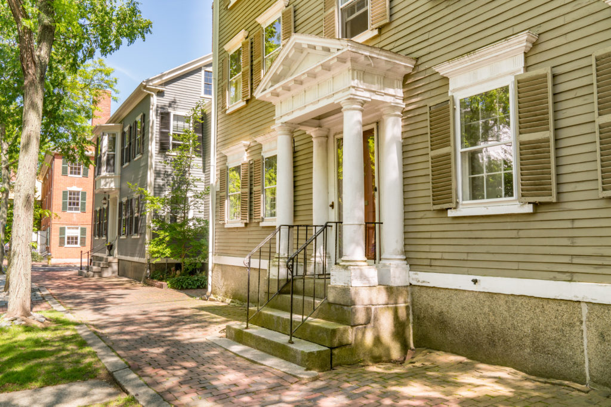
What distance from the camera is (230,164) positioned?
40.1 ft

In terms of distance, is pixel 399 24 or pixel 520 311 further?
pixel 399 24

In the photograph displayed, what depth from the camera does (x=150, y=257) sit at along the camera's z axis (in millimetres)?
16906

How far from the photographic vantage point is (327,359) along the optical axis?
18.7 feet

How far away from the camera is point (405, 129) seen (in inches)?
276

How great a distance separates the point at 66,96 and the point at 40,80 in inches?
508

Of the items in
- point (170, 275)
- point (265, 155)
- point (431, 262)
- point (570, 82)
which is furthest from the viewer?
point (170, 275)

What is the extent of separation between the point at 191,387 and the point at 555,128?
508 centimetres

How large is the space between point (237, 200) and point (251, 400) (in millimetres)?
7667

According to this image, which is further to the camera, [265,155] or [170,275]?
[170,275]

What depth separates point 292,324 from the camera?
667cm

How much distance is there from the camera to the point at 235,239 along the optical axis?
38.7 feet

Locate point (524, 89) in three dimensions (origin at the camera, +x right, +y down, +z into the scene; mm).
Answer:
(2587, -1355, 5344)

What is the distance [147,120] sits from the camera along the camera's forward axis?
18.4 metres

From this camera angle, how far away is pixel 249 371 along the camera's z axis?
225 inches

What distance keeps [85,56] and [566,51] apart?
11.7 m

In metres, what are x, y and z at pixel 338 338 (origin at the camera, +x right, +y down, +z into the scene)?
(0.42, 1.74, 5.83)

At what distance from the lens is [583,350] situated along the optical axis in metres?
4.69

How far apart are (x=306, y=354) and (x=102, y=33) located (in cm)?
1020

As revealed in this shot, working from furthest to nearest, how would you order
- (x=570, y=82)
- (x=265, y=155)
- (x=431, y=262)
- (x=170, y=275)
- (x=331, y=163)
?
(x=170, y=275) → (x=265, y=155) → (x=331, y=163) → (x=431, y=262) → (x=570, y=82)

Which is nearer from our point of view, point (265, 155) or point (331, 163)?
point (331, 163)

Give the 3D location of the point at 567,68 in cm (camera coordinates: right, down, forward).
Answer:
(294, -152, 507)

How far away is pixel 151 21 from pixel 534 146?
10608 mm
